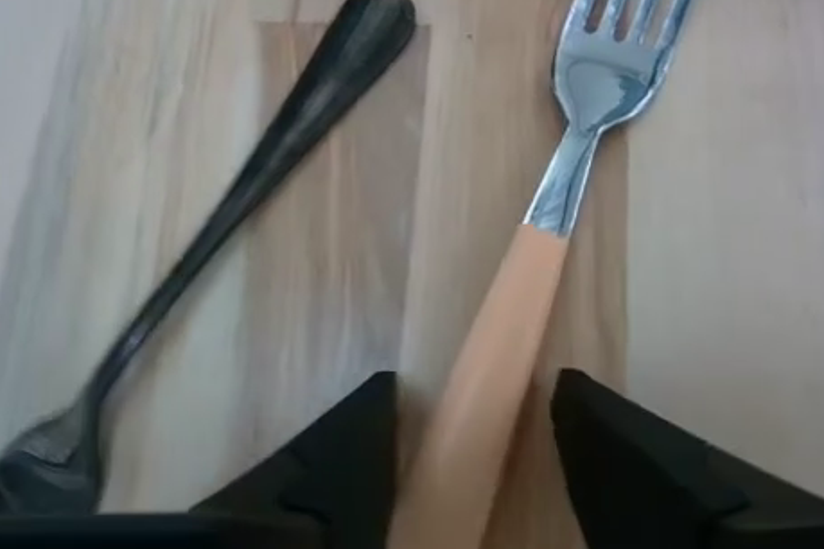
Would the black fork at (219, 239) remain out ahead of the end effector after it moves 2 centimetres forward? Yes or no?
No.
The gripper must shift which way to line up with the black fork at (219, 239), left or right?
Left.
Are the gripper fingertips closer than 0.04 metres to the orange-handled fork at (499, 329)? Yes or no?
Yes.
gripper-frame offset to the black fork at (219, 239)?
4.9 centimetres left, 2.8 centimetres up, 1.0 centimetres forward.
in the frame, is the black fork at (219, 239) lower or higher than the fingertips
Higher.
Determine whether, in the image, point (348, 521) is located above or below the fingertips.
Below.
